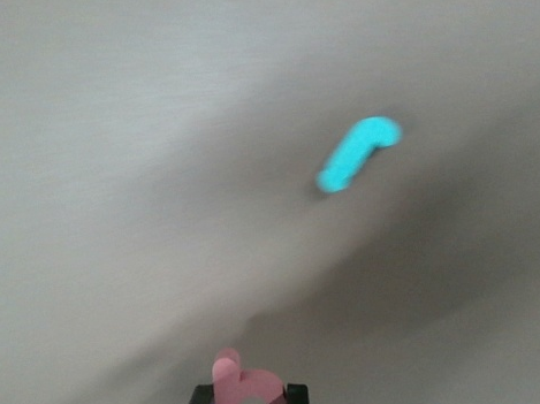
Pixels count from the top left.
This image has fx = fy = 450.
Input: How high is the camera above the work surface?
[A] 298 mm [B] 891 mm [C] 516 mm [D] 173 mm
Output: [D]
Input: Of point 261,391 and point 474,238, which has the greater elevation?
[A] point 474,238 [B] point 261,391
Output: [B]
